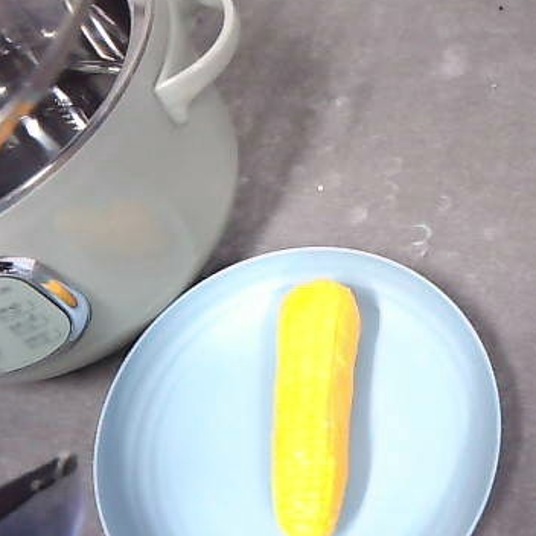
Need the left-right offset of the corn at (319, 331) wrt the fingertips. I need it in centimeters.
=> Left by 0.3 cm
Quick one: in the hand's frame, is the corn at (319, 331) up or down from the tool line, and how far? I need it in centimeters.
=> Down by 4.3 cm
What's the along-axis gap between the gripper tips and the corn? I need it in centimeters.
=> 19.4 cm
